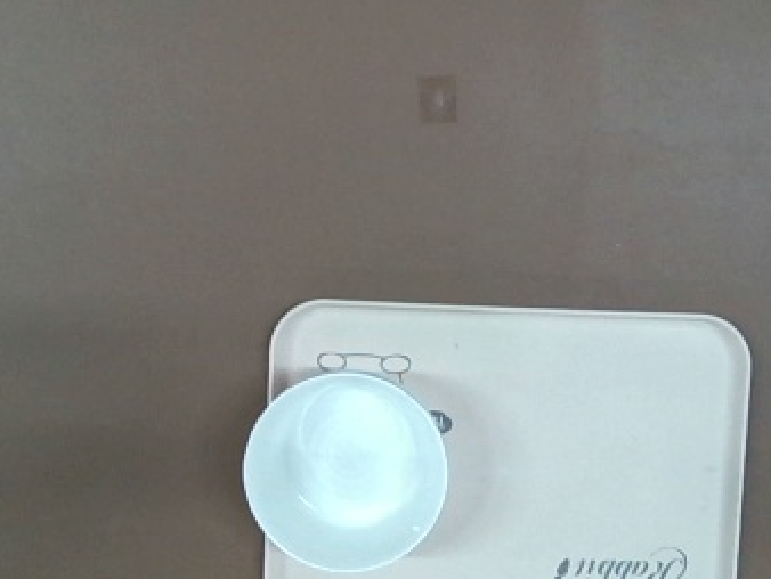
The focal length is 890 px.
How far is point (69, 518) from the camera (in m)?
0.574
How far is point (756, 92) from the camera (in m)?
0.556
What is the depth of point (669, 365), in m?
0.566
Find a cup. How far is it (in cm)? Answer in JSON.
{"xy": [345, 468], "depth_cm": 55.5}
